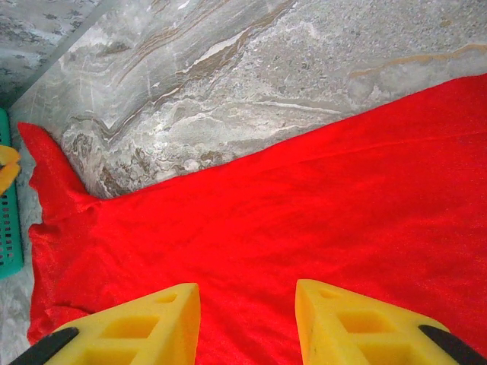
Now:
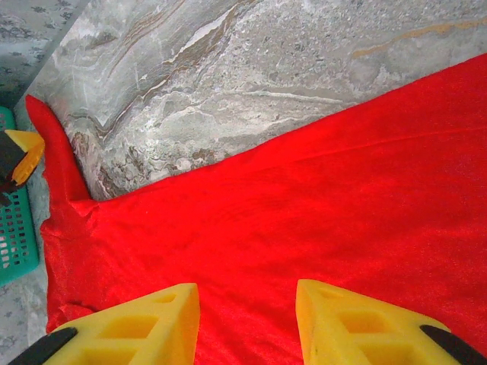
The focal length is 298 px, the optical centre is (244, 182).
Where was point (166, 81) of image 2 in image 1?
[178, 89]
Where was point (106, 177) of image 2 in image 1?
[108, 177]
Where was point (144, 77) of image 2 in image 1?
[156, 84]
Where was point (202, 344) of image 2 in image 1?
[201, 335]
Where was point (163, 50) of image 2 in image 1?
[177, 61]
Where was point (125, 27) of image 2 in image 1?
[140, 39]
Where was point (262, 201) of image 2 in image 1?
[267, 198]
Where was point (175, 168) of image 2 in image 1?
[182, 169]
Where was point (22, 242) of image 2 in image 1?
[8, 242]
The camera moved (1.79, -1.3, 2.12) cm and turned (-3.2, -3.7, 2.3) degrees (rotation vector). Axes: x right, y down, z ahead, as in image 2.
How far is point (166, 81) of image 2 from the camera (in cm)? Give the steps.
In image 1: (178, 89)
Lens distortion: small
Without the rotation = (178, 89) rotated by (3.2, 3.7, -2.3) degrees = (193, 74)
Parallax in x = 193 - 166 = 27 px
Pixels from centre = 193 - 244 = -51 px
Depth = (focal length * move right - pixels from centre * move ahead) / parallax = (298 * 1.79 - (-51) * 2.12) / 27 = (533.42 - (-108.12)) / 27 = 641.54 / 27 = 23.8 cm
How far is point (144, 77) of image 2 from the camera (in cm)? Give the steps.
In image 1: (156, 84)
Lens distortion: small
Without the rotation = (156, 84) rotated by (3.2, 3.7, -2.3) degrees = (171, 70)
Parallax in x = 171 - 144 = 27 px
Pixels from centre = 171 - 244 = -73 px
Depth = (focal length * move right - pixels from centre * move ahead) / parallax = (298 * 1.79 - (-73) * 2.12) / 27 = (533.42 - (-154.76)) / 27 = 688.18 / 27 = 25.5 cm
